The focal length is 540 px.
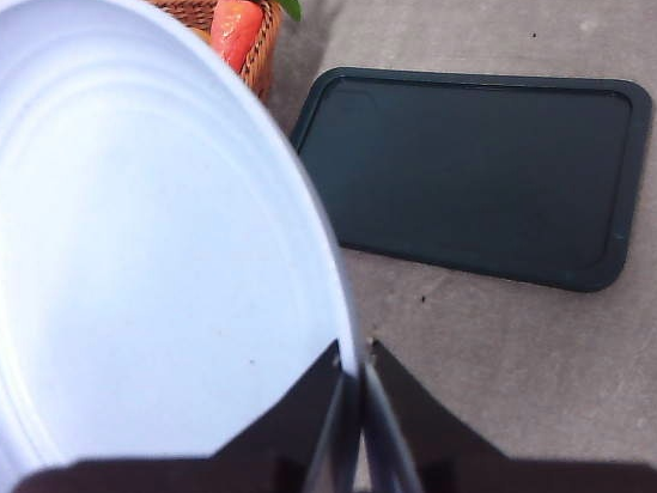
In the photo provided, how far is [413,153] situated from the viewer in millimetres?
419

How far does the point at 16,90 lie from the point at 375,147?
28.2cm

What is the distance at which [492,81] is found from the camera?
16.63 inches

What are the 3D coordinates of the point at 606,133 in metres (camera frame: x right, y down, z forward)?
(0.195, -0.080, 0.373)

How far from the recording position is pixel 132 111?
0.183m

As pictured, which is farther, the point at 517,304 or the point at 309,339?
the point at 517,304

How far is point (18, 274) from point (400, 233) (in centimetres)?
24.5

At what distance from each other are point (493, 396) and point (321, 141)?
0.247m

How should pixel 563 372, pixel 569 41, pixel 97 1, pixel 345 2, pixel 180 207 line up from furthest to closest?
pixel 345 2 → pixel 569 41 → pixel 563 372 → pixel 180 207 → pixel 97 1

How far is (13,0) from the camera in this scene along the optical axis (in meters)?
0.169

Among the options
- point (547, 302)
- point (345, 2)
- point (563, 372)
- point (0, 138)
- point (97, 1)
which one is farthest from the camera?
point (345, 2)

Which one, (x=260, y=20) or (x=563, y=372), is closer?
(x=563, y=372)

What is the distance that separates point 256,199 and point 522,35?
364 millimetres

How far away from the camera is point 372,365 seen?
11.3cm

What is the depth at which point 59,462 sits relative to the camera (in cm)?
22.0

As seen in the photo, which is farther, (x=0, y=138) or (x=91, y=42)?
(x=0, y=138)

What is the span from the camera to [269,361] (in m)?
0.175

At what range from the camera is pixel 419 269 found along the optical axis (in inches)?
14.97

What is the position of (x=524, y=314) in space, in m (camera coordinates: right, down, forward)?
(0.127, 0.044, 0.343)

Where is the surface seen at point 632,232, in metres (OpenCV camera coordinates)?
(0.197, -0.009, 0.342)

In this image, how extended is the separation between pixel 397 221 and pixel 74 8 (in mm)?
269

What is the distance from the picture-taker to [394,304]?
1.232ft

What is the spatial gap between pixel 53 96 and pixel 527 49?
0.365 m
